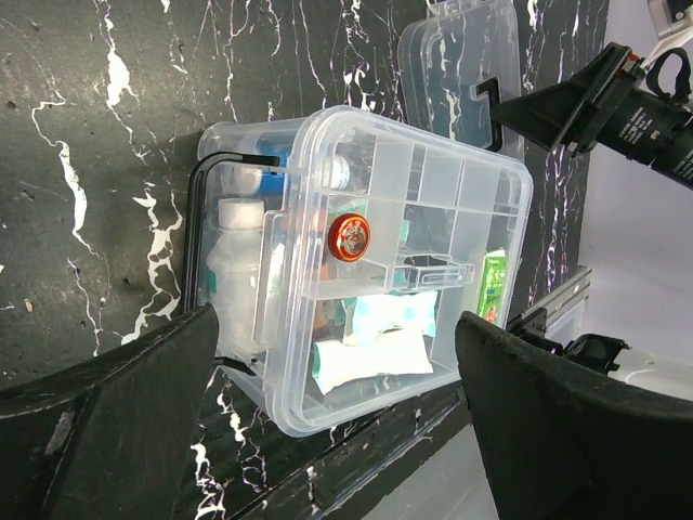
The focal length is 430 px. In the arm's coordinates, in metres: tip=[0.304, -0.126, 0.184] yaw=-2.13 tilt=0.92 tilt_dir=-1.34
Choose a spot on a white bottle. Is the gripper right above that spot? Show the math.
White bottle: pixel (234, 257)
Going straight down, the gripper lands at: (157, 239)
Error right in the image ~ 0.033 m
Error up in the image ~ -0.010 m
Image right, in the arm's axes = (cos(yaw), sin(yaw)) = (cos(-2.13), sin(-2.13)) = (-0.531, -0.848)
Image up, in the arm's axes = (-sin(yaw), cos(yaw)) = (0.848, -0.531)
Move = error right * image right + error up * image up = 0.033 * (-0.531, -0.848) + (-0.010) * (0.848, -0.531) = (-0.026, -0.023) m
Target = tip + move = (0.304, -0.126) + (-0.026, -0.023) = (0.278, -0.149) m
Length of the move = sqrt((-0.026)**2 + (-0.023)**2) = 0.035 m
Lined up (within 0.02 m)? 0.035 >= 0.02, so no
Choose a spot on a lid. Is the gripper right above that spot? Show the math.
Lid: pixel (458, 54)
Going straight down, the gripper lands at: (157, 239)
Error right in the image ~ 0.310 m
Error up in the image ~ 0.147 m
Image right, in the arm's axes = (cos(yaw), sin(yaw)) = (cos(-2.13), sin(-2.13)) = (-0.531, -0.848)
Image up, in the arm's axes = (-sin(yaw), cos(yaw)) = (0.848, -0.531)
Move = error right * image right + error up * image up = 0.310 * (-0.531, -0.848) + 0.147 * (0.848, -0.531) = (-0.040, -0.341) m
Target = tip + move = (0.304, -0.126) + (-0.040, -0.341) = (0.264, -0.467) m
Length of the move = sqrt((-0.040)**2 + (-0.341)**2) = 0.343 m
Lined up (within 0.02 m)? 0.343 >= 0.02, so no
